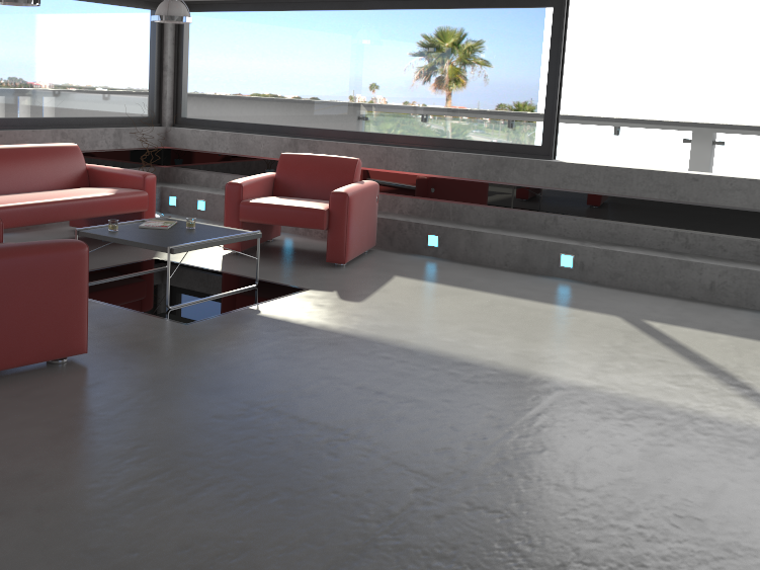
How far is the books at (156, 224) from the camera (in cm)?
699.5
